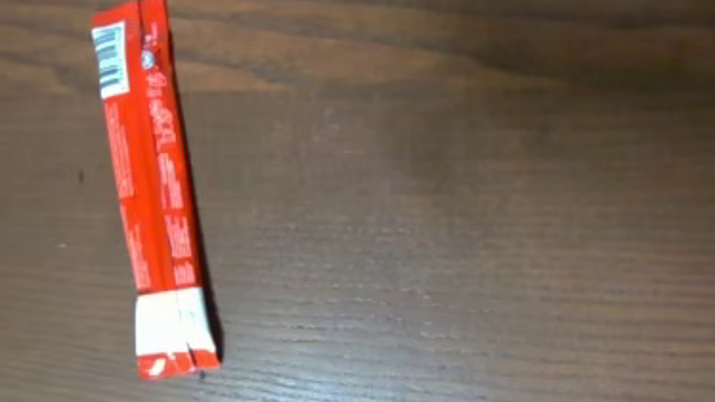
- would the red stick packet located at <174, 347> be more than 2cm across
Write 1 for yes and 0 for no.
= 1
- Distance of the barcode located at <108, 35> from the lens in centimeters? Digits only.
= 26.0
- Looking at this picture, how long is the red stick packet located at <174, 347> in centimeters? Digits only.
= 15.6
